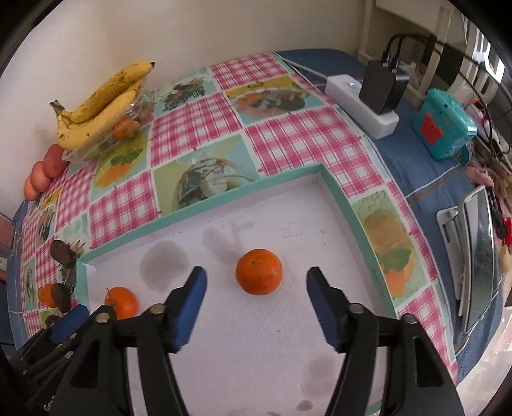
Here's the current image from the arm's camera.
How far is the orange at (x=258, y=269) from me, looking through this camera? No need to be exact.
Approximately 14 centimetres
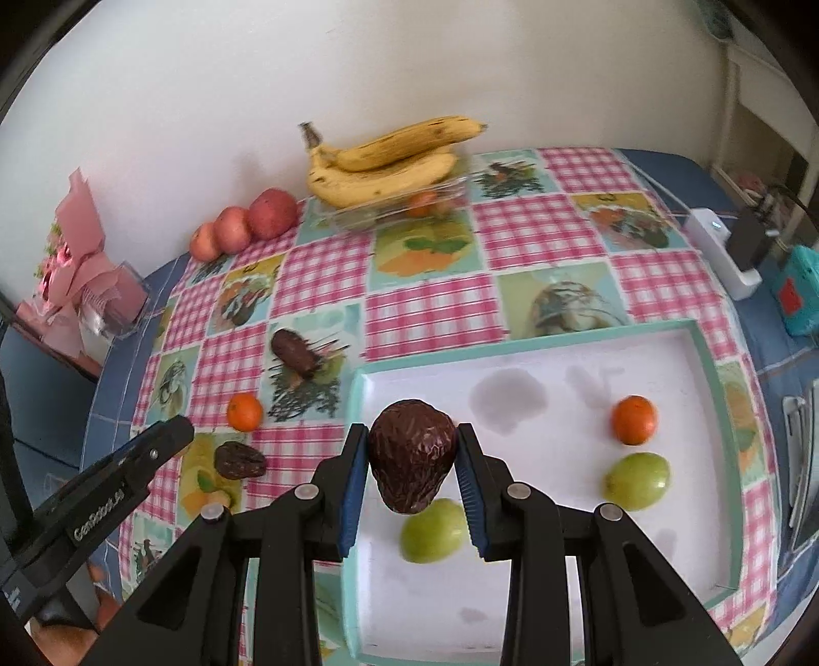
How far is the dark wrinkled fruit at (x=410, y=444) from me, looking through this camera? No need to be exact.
Approximately 10 centimetres
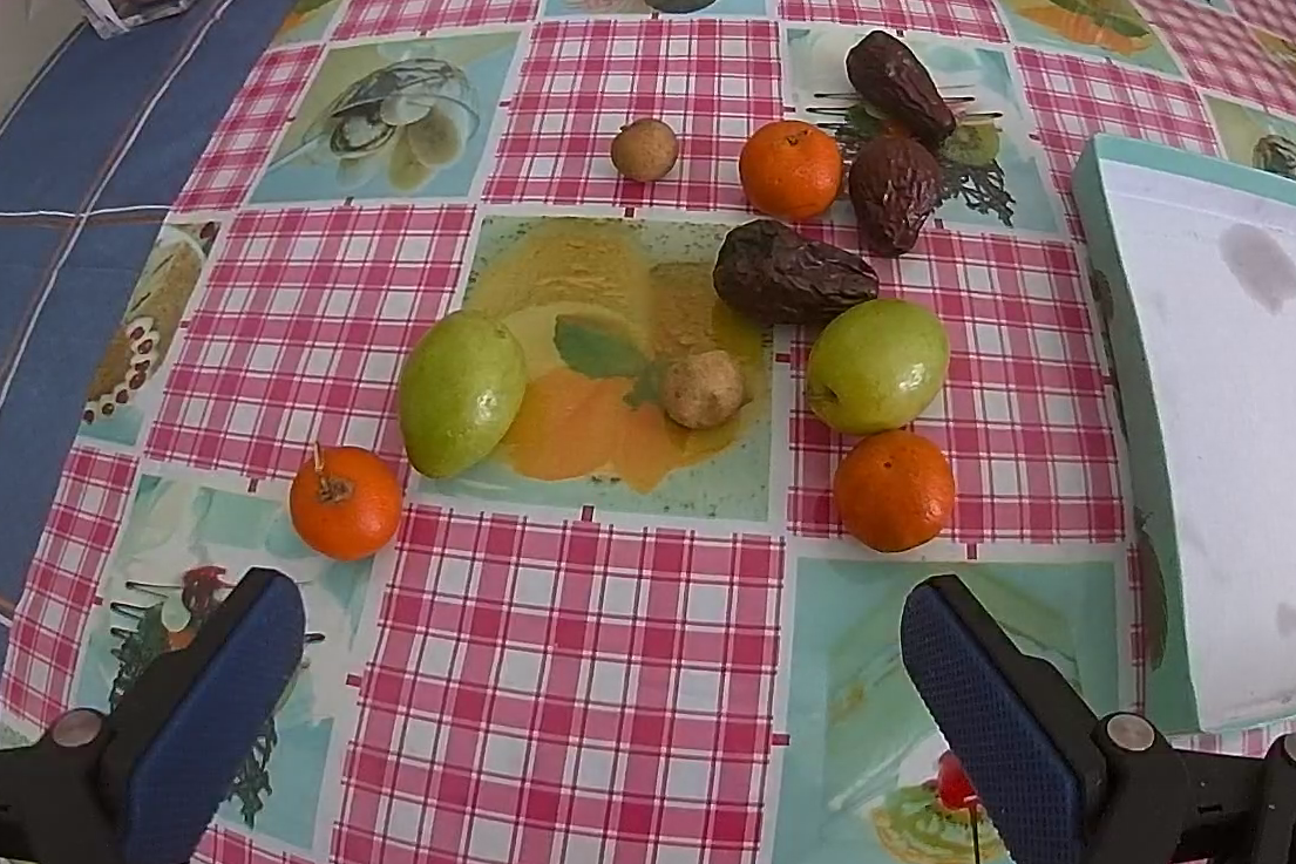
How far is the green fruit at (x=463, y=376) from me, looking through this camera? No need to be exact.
Approximately 21 centimetres
